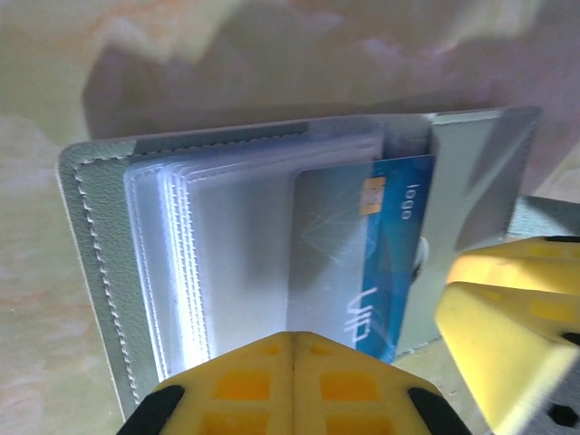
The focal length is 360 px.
Are my finger tips less than 0.08 meters off from the blue credit card at [357, 219]?
(A) No
(B) Yes
B
